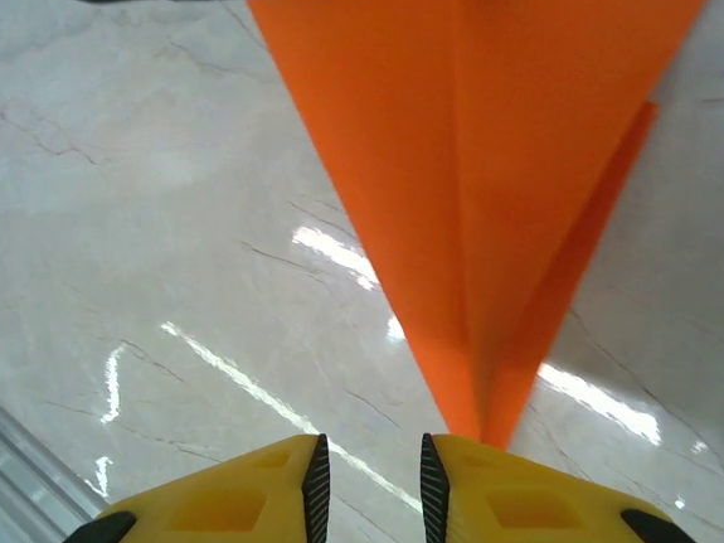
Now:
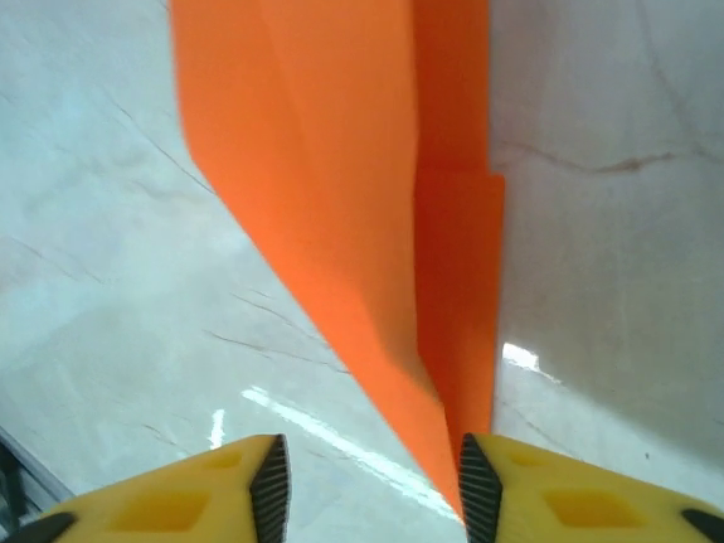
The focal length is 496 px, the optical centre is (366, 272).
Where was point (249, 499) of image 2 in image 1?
on the gripper
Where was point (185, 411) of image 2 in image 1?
[184, 328]
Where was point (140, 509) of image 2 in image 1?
on the gripper
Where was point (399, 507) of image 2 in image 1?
hidden
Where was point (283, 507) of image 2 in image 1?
on the gripper
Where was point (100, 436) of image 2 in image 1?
[52, 346]
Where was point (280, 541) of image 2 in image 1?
on the gripper
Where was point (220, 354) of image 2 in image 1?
[252, 269]
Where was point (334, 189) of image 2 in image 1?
[473, 94]
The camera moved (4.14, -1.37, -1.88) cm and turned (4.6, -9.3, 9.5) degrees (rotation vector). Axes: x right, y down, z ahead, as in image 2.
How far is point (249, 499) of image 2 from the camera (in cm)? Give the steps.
In image 1: it moves with the camera, so can't triangulate
Depth by eye ≈ 7.0 cm
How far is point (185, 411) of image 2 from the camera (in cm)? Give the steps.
In image 1: (184, 328)
Lens distortion: small
Without the rotation = (184, 328) rotated by (-4.6, 9.3, -9.5) degrees = (283, 387)
Parallax in x = 283 − 185 = 98 px
Pixels from centre = 283 − 366 = -83 px
Depth = (focal length × move right − pixels from centre × move ahead) ÷ parallax = (496 × 4.14 − (-83) × (-1.88)) ÷ 98 = (2053.44 − 156.04) ÷ 98 = 1897.4 ÷ 98 = 19.4 cm
